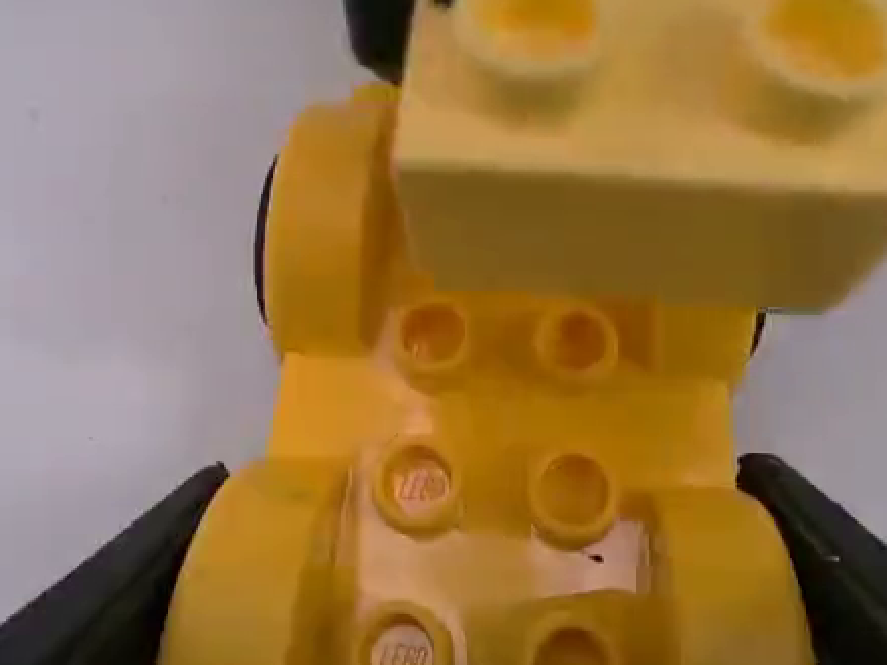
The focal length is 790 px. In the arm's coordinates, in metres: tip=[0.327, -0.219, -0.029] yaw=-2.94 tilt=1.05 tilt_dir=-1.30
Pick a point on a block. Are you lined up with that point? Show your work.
Block: pixel (669, 213)
Spot straight below the gripper: (488, 504)
Offset right in the picture ≈ 0.018 m
Offset up in the picture ≈ 0.005 m
Picture right, in the arm's axes = (cos(yaw), sin(yaw)) = (cos(-2.94), sin(-2.94)) = (-0.980, -0.200)
Picture up, in the arm's axes = (-sin(yaw), cos(yaw)) = (0.200, -0.980)
Move = offset right × picture right + offset up × picture up = 0.018 × (-0.980, -0.200) + 0.005 × (0.200, -0.980) = (-0.017, -0.009) m
Target = tip + move = (0.327, -0.219) + (-0.017, -0.009) = (0.310, -0.228) m
Distance to move = √((-0.017)² + (-0.009)²) = 0.019 m
Lined up (within 0.02 m)? 0.019 < 0.02, so yes
